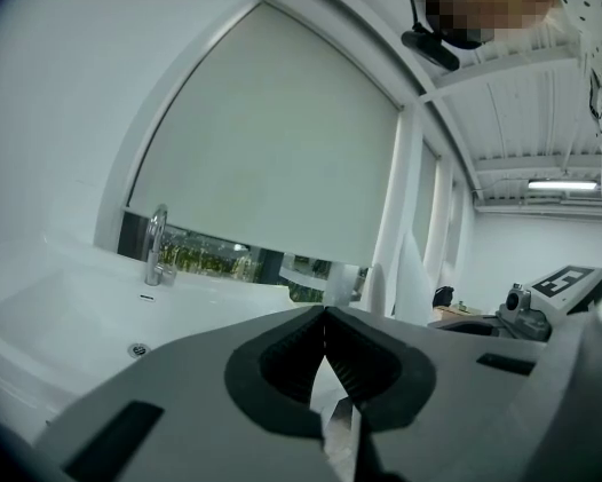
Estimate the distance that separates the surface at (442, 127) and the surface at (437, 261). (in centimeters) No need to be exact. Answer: 162
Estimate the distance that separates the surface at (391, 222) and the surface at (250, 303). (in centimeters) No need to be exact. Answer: 113
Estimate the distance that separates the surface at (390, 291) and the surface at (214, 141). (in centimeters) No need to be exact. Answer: 146
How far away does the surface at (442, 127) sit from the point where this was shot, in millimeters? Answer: 1404
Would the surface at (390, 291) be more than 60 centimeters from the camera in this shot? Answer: Yep.
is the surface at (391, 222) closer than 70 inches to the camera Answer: Yep.
